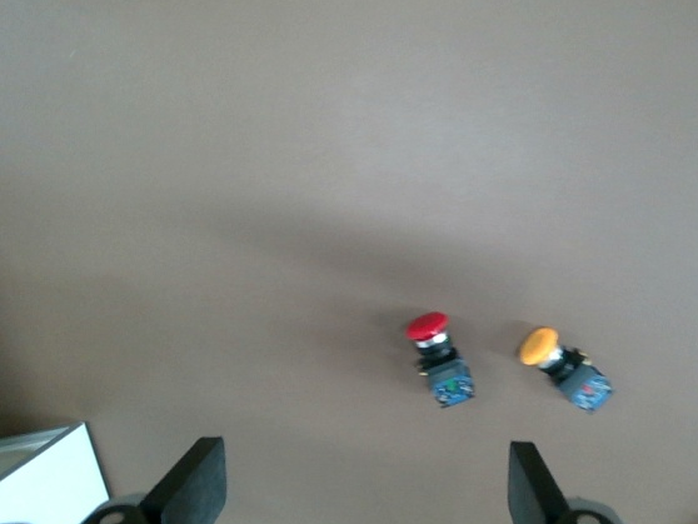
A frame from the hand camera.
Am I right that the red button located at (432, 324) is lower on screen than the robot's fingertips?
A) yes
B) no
B) no
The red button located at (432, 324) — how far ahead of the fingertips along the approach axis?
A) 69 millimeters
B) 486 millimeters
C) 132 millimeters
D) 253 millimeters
D) 253 millimeters
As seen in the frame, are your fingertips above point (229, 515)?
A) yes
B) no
A) yes
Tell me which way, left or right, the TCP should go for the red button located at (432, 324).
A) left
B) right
B) right
